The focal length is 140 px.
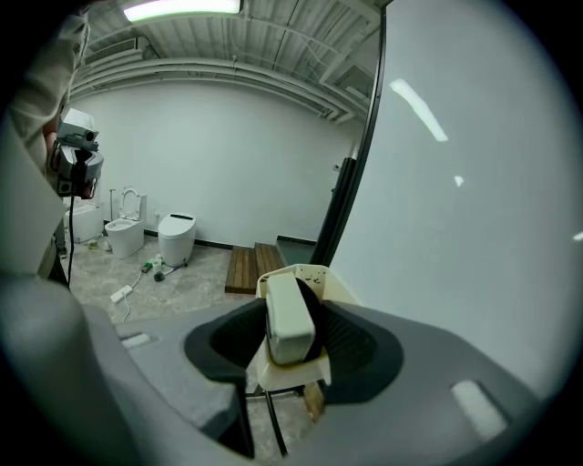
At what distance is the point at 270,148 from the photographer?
6.094ft

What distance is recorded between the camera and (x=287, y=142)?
1.893 m

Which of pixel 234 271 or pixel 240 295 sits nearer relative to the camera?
pixel 240 295

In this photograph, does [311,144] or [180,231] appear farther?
[311,144]

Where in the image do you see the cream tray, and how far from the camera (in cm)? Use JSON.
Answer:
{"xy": [313, 278], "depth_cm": 17.8}

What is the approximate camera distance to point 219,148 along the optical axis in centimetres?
165.2

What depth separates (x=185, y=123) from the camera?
136.8 centimetres

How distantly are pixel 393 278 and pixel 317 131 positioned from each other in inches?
100.07

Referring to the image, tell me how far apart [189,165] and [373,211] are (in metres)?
2.358

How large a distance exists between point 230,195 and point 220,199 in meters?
0.167

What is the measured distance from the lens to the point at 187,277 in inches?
50.35

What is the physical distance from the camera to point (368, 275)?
134 mm

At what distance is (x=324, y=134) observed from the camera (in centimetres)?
199.8

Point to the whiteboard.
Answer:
(473, 227)

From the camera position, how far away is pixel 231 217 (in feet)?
6.650

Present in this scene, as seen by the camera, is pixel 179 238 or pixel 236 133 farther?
pixel 236 133

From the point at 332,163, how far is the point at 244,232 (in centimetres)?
191.2

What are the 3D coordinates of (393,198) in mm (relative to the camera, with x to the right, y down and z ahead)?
(101, -35, 120)

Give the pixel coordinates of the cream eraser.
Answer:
(290, 319)

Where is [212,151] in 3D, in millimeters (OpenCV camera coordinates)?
(-1148, -1172, 1640)
